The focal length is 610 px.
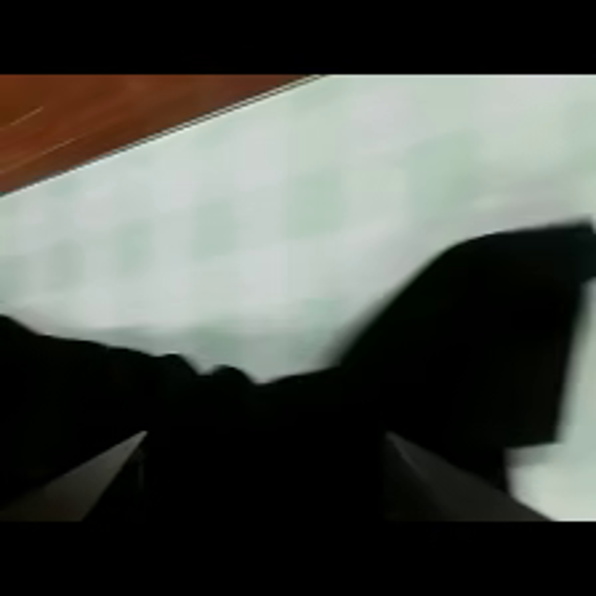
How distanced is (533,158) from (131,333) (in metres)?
0.31

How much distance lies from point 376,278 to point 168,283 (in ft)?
0.55

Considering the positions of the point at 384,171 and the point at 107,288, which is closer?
the point at 384,171

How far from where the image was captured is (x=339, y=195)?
38.2 centimetres

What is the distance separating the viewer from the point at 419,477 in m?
0.16

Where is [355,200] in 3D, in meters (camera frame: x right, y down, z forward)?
(0.059, -0.080, 0.376)

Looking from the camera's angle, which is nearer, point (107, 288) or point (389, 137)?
point (389, 137)

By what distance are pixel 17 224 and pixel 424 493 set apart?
502 millimetres

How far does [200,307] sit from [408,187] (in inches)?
6.72

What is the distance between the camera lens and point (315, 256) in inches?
15.55

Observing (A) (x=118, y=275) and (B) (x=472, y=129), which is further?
(A) (x=118, y=275)

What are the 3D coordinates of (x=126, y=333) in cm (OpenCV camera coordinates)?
(-10.5, 0.2, 48.4)

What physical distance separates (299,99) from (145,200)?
14.7 cm

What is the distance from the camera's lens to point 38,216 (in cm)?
54.7

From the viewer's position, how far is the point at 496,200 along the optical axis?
1.074 feet

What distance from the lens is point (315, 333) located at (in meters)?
0.39

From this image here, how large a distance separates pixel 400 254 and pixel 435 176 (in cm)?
4.7

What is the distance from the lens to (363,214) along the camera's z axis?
1.226ft

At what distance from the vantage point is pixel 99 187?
502 millimetres

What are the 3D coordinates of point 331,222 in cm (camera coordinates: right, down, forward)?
(4.6, -6.9, 38.7)

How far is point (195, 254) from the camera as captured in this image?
44.9cm
